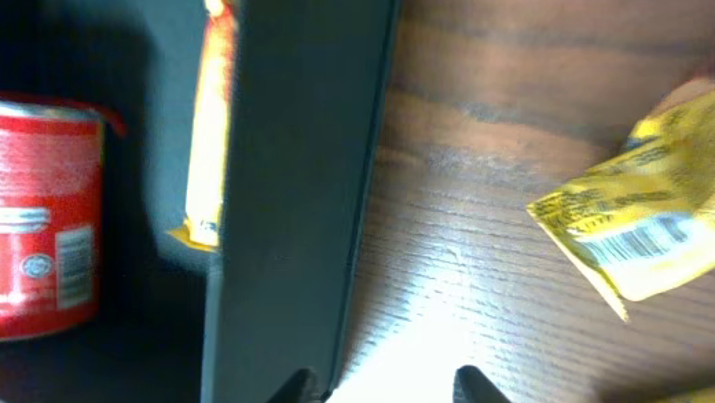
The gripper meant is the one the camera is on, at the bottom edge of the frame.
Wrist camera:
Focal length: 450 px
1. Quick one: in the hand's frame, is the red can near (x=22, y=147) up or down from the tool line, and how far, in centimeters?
3.0 cm up.
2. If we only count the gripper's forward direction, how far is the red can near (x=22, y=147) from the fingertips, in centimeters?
10.4 cm.
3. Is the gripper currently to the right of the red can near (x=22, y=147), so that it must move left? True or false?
True.
